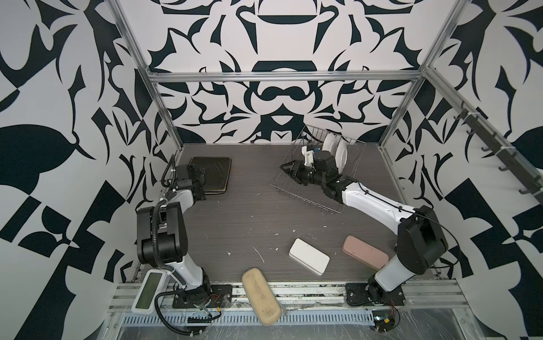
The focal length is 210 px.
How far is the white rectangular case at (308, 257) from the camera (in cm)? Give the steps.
Actual size ≈ 14.3 cm
Edges: (291, 247), (326, 267)
Apparent size = sqrt((326 - 291)^2 + (267 - 247)^2) = 40 px
Distance from the camera = focal length * actual size / apparent size = 210 * 14.3 / 40 = 75.1 cm
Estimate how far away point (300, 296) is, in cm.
76.5
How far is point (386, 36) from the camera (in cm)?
85.2
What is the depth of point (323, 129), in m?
1.187
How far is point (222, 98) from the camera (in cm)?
105.8
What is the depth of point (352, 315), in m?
0.722
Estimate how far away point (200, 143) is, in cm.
126.0
